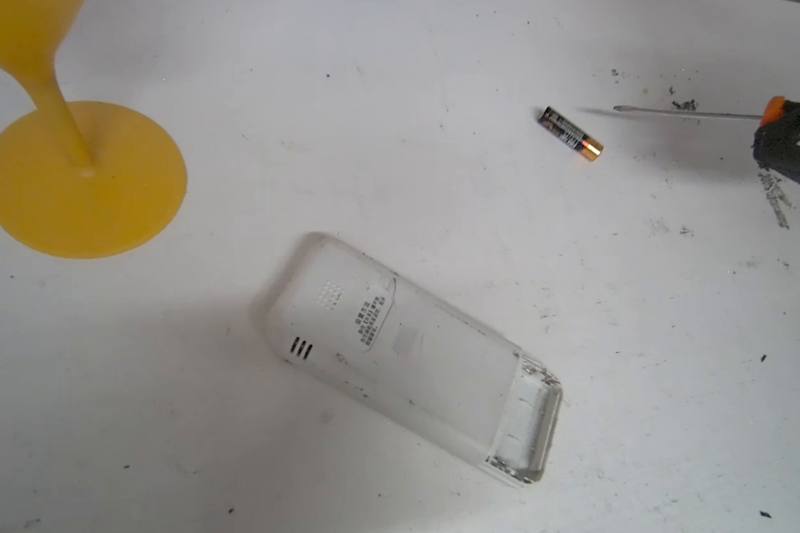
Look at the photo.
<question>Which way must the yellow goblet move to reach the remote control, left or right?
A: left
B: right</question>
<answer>B</answer>
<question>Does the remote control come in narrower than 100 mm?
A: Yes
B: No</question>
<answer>A</answer>
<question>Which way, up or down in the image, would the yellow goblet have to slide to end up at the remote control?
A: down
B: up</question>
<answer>A</answer>
